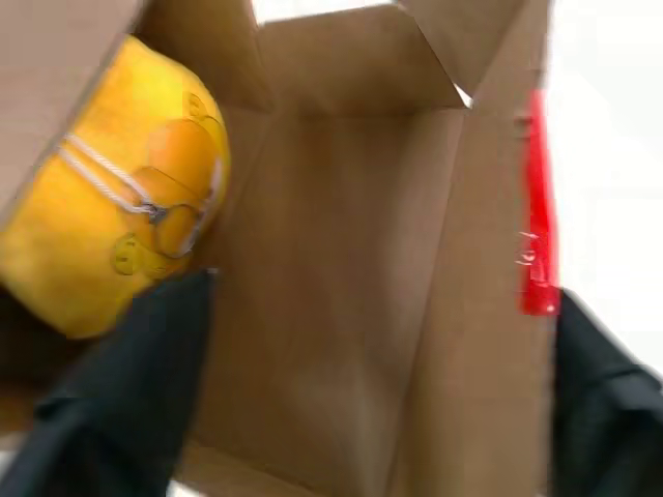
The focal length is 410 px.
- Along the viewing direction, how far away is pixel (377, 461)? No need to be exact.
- around 13 centimetres
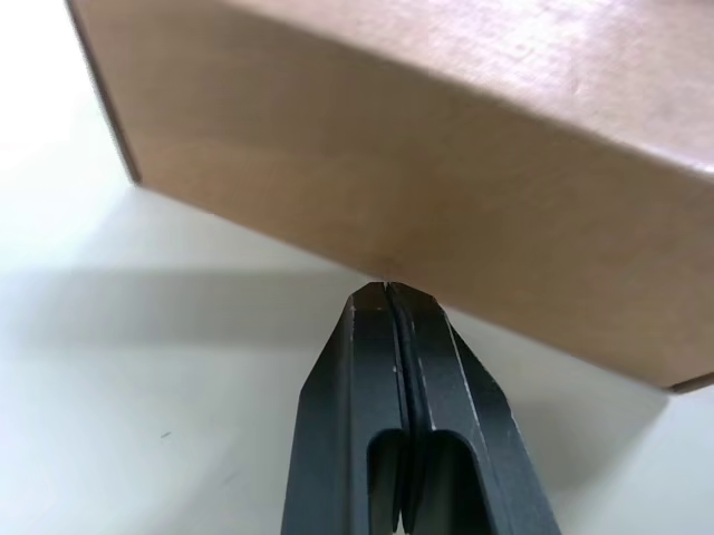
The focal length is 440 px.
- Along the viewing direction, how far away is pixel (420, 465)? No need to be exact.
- around 6 centimetres
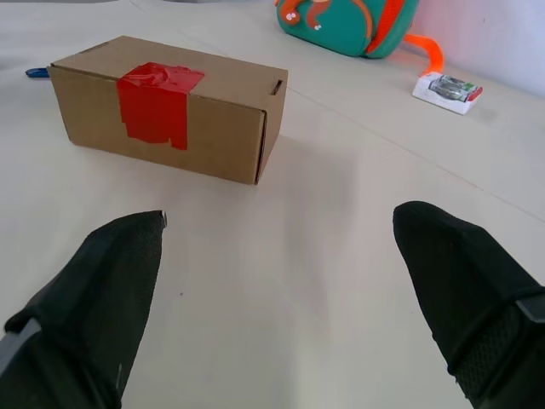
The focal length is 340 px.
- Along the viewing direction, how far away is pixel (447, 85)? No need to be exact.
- around 43 centimetres
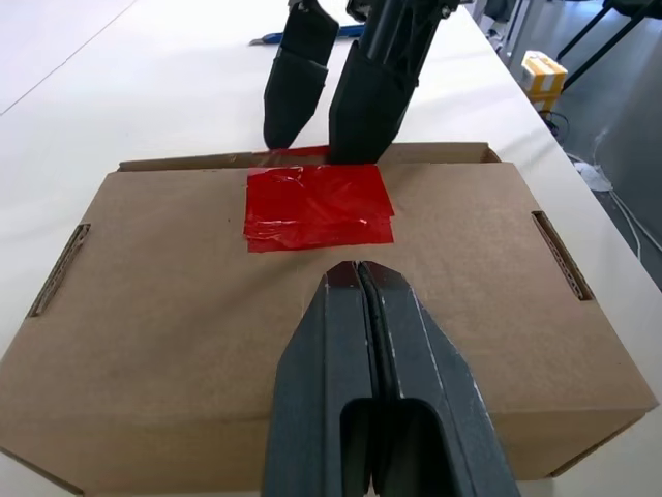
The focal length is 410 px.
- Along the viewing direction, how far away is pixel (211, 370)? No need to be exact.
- around 9 centimetres
